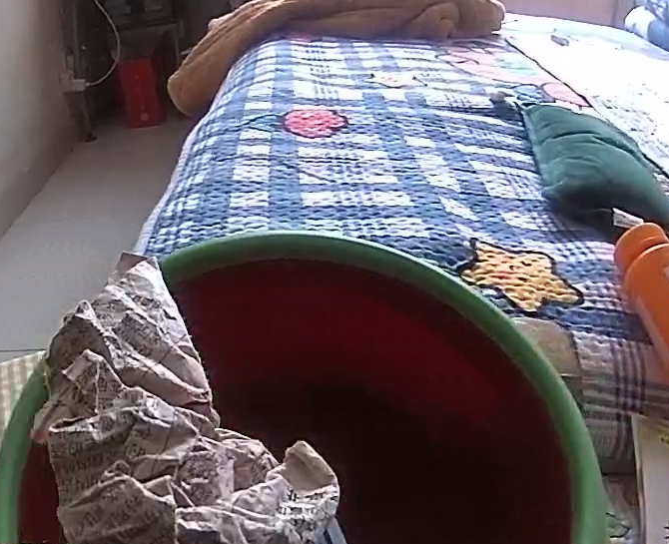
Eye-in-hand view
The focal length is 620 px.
Which is nearer to the camera, would you say: pixel (621, 503) or pixel (92, 60)? Tell me briefly.
Of pixel (621, 503) and pixel (92, 60), the camera is closer to pixel (621, 503).
How far off is pixel (263, 468) from whoever took this picture in millimeters? Tell me briefly.
The camera is separated from pixel (263, 468) by 100 millimeters.
How far apart are pixel (155, 151) and pixel (161, 84) in real space, point to point in millimeters? Tell me briefly.
The 3D distance between pixel (155, 151) and pixel (161, 84) comes to 402 millimeters.
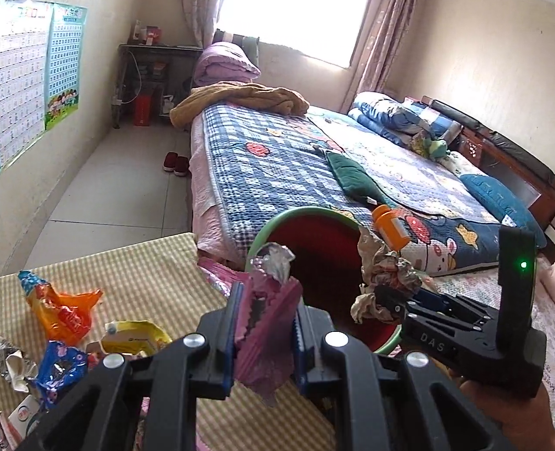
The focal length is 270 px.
How far off is pixel (440, 29) from whoever took this picture in millimeters? Tell me briefly.
The camera is separated from pixel (440, 29) by 2004 millimeters.
How far apart are pixel (152, 114) and pixel (269, 88) in real space, point to point in millimeters? Tell me briefly.
The 3D distance between pixel (152, 114) and pixel (269, 88) comes to 1310 millimeters.
